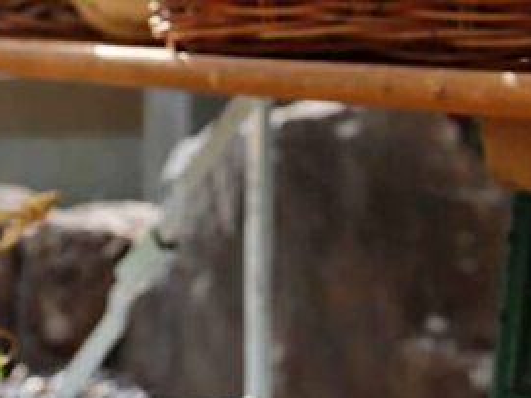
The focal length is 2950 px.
Along the camera's viewing axis, the metal pipe at (x=258, y=285) is 2.74 m out.
